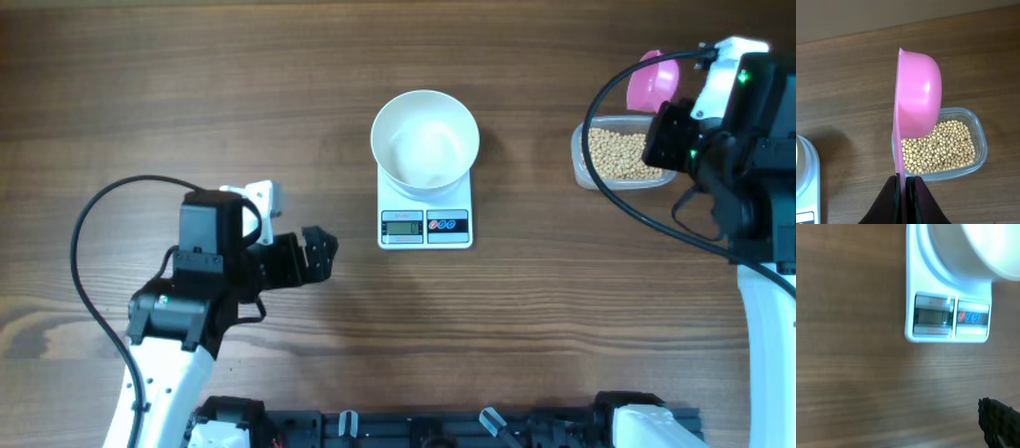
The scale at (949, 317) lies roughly 9 in from the fingertips.
